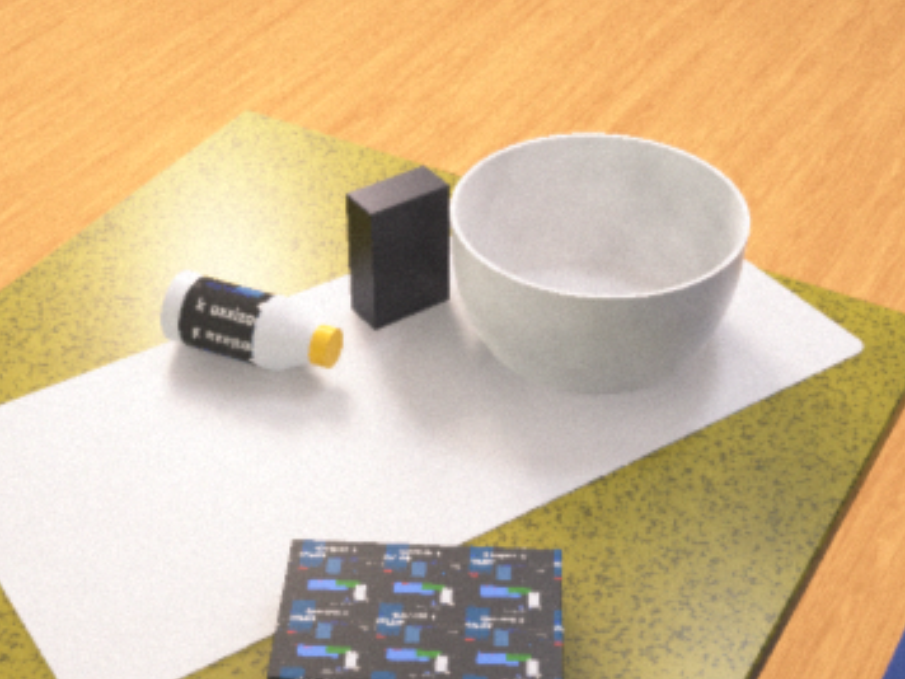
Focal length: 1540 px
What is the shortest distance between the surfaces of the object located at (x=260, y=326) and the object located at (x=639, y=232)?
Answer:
8.9 cm
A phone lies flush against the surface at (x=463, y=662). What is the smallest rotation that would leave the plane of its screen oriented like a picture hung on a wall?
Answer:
90°
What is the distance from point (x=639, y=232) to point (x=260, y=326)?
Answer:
31.7 cm
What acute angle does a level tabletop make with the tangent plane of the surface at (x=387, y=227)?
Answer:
90°
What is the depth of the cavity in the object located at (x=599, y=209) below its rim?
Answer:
10.0 cm
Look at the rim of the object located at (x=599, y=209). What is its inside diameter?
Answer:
20.6 cm
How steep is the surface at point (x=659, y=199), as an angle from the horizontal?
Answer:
82°
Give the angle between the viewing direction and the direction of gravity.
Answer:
52°
